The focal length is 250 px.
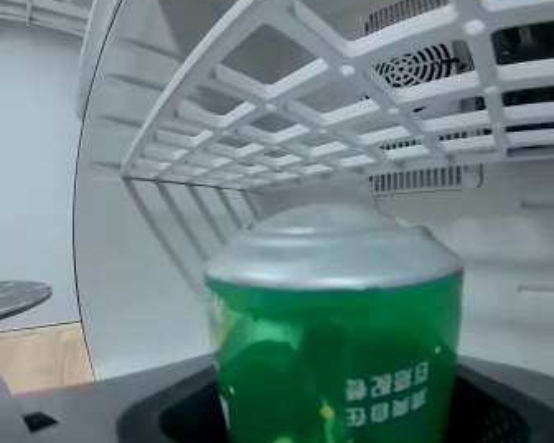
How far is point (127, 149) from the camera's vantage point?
0.216 metres

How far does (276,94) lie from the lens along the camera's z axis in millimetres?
86

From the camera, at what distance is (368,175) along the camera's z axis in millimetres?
201

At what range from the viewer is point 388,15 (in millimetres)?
190

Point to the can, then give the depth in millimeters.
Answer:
(333, 364), 50 millimeters

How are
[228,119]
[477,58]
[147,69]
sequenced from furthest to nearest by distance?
1. [147,69]
2. [228,119]
3. [477,58]

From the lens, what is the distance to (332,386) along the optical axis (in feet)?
0.163

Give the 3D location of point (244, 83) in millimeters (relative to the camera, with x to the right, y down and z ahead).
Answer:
(-13, -48, 83)

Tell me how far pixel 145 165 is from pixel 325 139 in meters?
0.167

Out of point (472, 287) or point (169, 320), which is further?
point (169, 320)

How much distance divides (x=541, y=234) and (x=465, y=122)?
104 millimetres

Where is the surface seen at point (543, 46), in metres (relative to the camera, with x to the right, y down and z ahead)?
(0.128, -0.097, 0.066)

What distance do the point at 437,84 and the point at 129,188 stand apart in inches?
9.40

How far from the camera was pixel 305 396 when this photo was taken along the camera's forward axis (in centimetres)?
5.1

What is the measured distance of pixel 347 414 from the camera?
4.9 centimetres

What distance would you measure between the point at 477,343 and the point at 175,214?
0.284 meters

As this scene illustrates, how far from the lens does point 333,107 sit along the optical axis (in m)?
0.243

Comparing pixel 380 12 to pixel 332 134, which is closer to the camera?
pixel 332 134
